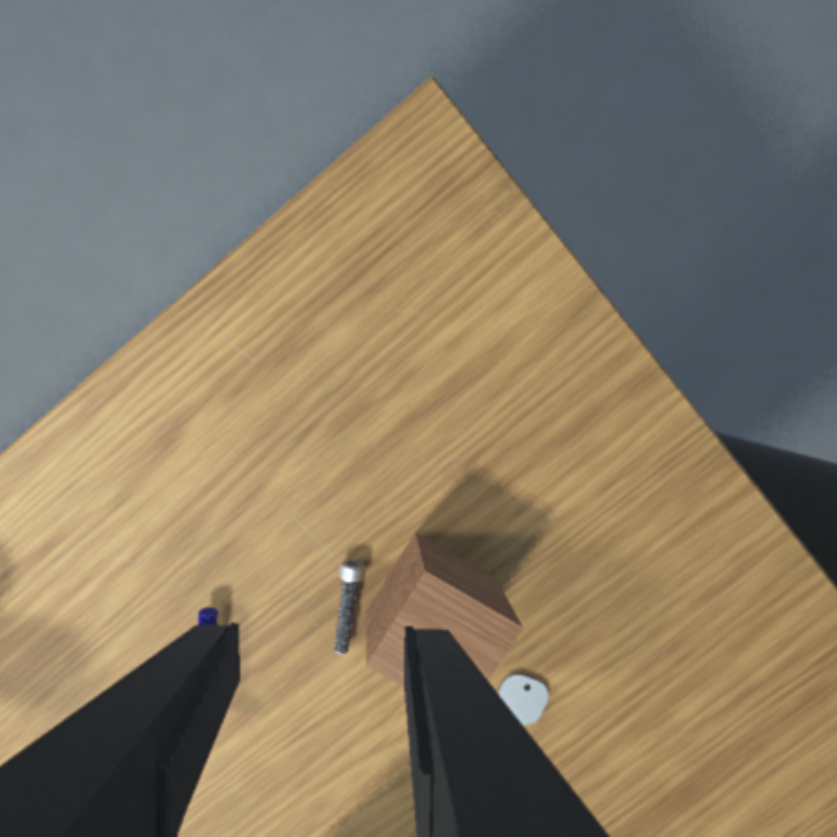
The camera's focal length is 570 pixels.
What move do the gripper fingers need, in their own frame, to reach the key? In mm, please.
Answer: Roughly 88 mm to the right, 119 mm down and 175 mm forward.
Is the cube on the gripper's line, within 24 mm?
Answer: No.
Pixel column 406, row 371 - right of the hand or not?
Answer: Yes.
